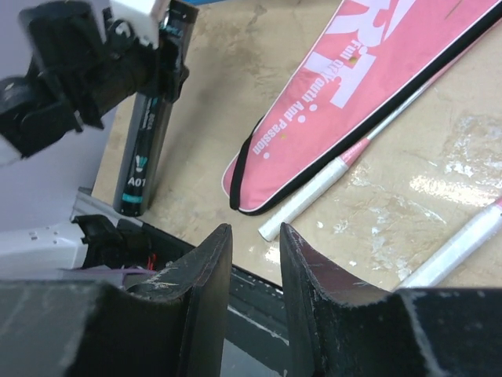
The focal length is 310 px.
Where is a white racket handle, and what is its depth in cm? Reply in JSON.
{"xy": [337, 168], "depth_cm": 43.1}
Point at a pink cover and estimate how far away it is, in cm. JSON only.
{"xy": [377, 43], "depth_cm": 42.7}
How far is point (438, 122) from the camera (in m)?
0.392
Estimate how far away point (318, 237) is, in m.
0.452
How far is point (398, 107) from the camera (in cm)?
41.1
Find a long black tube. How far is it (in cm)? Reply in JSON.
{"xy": [150, 111], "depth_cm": 49.8}
